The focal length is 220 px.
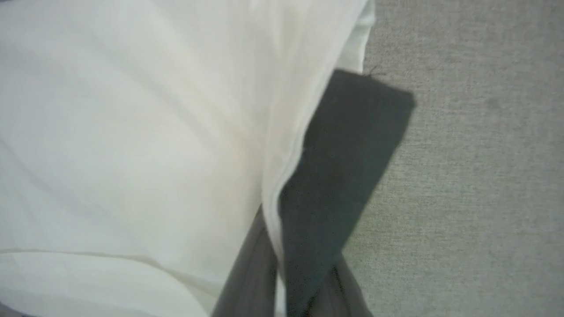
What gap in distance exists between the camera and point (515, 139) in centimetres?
10.0

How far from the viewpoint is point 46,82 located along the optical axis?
107mm

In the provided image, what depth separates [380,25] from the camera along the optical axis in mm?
97

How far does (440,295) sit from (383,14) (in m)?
0.148

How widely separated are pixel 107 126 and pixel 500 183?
0.203 meters

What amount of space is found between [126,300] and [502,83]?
9.37 inches

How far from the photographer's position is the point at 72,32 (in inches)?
4.03

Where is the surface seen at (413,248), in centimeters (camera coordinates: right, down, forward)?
(6.8, 4.7, 11.1)

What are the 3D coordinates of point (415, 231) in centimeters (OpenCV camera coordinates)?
(6.9, 3.8, 11.0)

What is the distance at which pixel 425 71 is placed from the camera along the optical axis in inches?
3.90

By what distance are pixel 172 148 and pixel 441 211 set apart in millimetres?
142

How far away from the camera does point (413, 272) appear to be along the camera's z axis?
0.113 m

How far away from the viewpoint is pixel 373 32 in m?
0.098

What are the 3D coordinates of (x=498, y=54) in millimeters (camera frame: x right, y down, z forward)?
(100, -48, 95)

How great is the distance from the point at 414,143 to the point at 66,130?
0.587ft

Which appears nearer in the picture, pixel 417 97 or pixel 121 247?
pixel 417 97

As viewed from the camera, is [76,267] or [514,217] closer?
[514,217]

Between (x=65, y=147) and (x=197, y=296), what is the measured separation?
0.110 m

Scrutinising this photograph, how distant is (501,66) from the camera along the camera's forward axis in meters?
0.096

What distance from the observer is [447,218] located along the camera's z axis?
10.8 centimetres

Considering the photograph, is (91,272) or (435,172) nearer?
(435,172)
